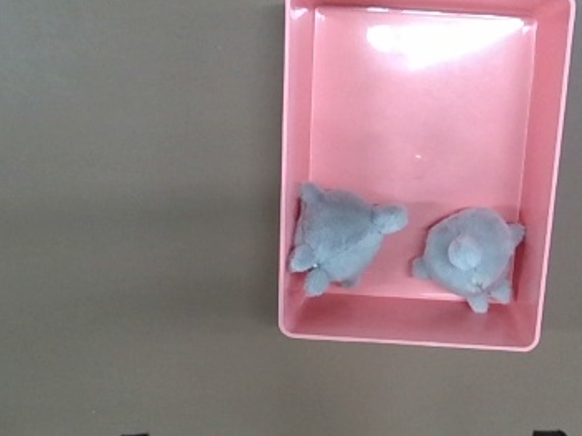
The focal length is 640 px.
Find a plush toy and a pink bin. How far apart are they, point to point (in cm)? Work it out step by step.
Plush toy: at (339, 236), depth: about 60.2 cm
Pink bin: at (426, 87), depth: about 64.6 cm
Gap in the image plane: about 17.1 cm
Depth gap = 64.6 - 60.2 = 4.4 cm
Distance = sqrt(gap in the image plane^2 + depth gap^2) = sqrt(17.1^2 + 4.4^2) = 17.7 cm
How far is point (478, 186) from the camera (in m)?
0.67
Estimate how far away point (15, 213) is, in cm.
68.8
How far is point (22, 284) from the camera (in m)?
0.71
